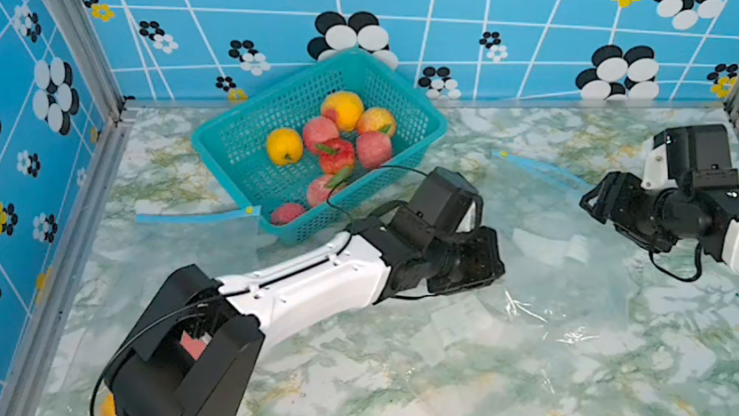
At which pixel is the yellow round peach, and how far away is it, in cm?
(285, 145), 110.2 cm
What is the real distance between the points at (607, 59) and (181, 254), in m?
0.82
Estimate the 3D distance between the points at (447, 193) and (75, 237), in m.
0.72
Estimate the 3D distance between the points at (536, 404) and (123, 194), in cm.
73.4
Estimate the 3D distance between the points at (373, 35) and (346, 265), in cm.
64.0
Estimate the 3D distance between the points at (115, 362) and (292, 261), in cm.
16.1
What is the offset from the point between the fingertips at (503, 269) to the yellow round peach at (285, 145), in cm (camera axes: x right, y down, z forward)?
-32.6, -17.3, 22.6
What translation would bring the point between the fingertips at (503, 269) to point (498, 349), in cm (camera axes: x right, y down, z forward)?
0.1, 11.9, 4.3
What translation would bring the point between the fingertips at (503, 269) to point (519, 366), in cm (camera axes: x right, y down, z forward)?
2.7, 13.9, 2.9
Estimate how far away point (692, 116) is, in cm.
120.6
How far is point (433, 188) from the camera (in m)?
0.70
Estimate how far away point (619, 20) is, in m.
1.14
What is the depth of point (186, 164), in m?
1.15
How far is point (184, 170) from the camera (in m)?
1.14
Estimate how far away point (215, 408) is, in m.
0.48
